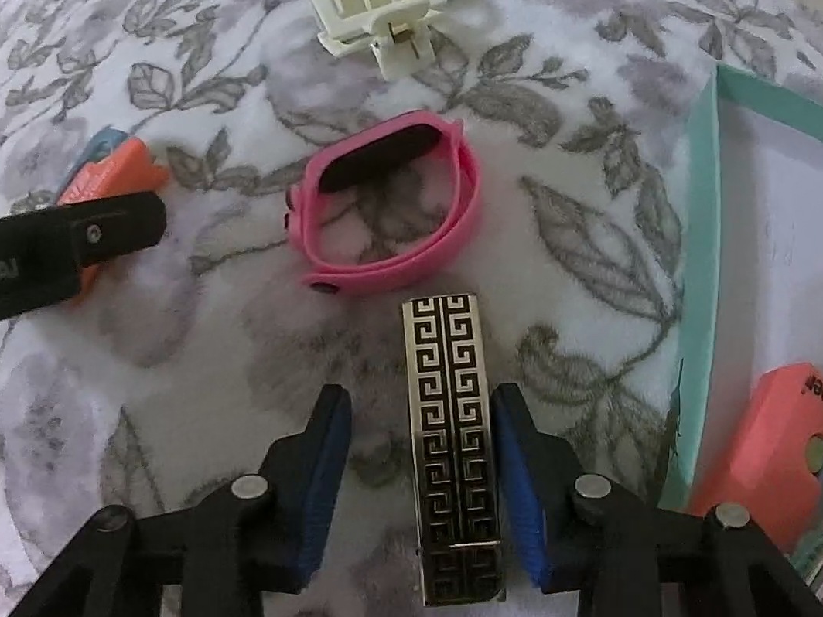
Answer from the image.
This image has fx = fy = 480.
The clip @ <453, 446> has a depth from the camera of 10cm.
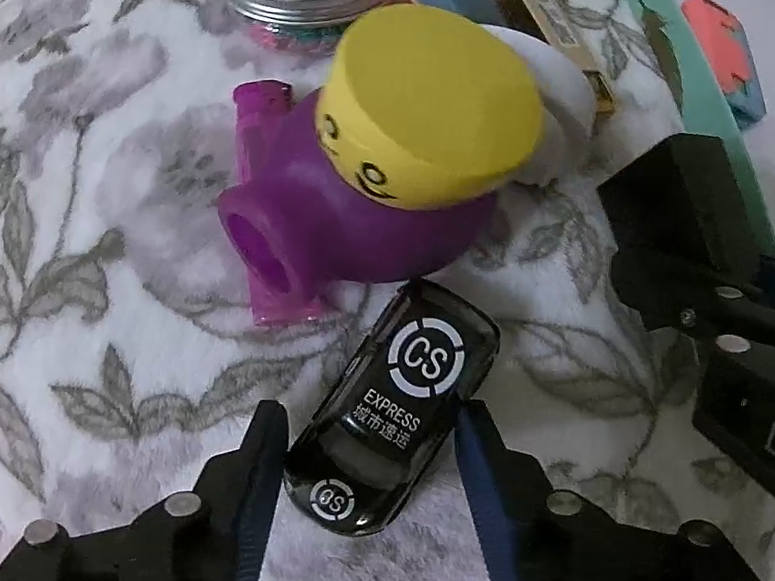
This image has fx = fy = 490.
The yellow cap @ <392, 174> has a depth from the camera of 8cm.
